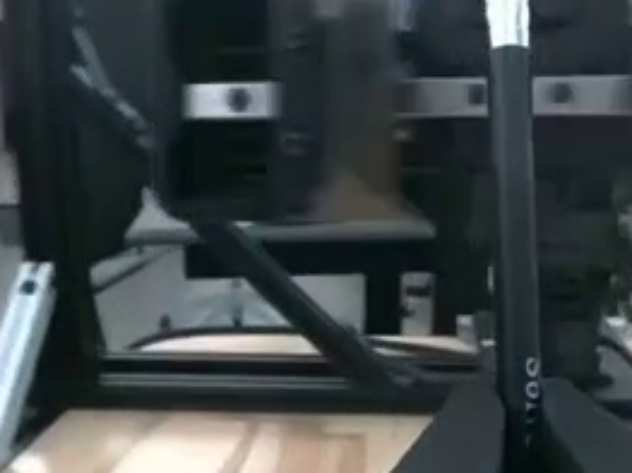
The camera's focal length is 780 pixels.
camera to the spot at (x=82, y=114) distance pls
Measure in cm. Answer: About 55 centimetres.
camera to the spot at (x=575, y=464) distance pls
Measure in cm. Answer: About 7 centimetres.
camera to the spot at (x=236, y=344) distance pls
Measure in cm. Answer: About 67 centimetres.
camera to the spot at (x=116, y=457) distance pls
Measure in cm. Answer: About 50 centimetres.
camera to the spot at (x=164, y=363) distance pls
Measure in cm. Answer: About 62 centimetres.
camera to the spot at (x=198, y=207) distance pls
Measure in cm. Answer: About 19 centimetres.
